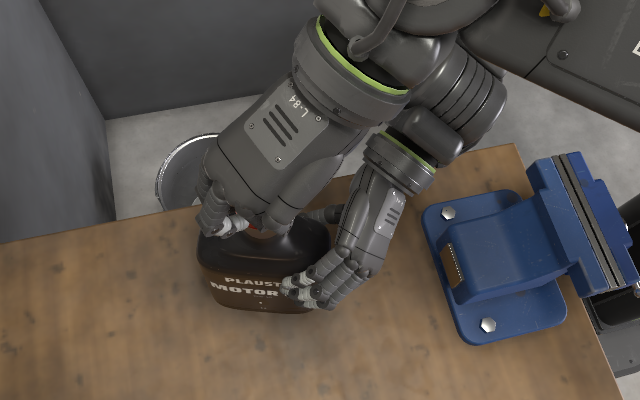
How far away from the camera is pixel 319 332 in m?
0.605

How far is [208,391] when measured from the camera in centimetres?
57.4

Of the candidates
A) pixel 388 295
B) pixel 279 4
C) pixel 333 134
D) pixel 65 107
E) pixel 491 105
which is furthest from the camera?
pixel 279 4

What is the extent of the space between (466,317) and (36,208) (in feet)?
2.440

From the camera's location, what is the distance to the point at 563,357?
0.614 m

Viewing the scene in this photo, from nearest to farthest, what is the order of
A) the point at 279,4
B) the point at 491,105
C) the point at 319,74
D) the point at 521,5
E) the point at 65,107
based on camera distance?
the point at 521,5 < the point at 319,74 < the point at 491,105 < the point at 65,107 < the point at 279,4

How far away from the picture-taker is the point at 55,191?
1.074 m

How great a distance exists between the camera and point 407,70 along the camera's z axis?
249 mm

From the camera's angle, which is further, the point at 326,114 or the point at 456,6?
the point at 326,114

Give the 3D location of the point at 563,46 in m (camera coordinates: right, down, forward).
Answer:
(0.097, -0.061, 0.220)

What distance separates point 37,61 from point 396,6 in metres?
1.113

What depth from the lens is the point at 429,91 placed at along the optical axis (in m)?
0.430

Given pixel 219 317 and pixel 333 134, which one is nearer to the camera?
pixel 333 134

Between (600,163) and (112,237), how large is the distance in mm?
1612

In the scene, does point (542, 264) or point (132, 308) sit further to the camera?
point (132, 308)

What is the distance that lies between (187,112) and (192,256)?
3.885 feet

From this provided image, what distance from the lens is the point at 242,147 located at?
0.982 feet

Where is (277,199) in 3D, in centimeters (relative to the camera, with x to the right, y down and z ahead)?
(-2.3, 0.0, 29.8)

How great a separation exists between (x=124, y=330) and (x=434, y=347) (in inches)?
13.27

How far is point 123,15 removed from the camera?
4.358ft

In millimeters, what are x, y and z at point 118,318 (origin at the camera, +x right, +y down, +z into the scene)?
(-218, 128, 596)

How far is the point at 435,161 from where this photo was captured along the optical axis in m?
0.458

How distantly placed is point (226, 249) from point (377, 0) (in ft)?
0.880
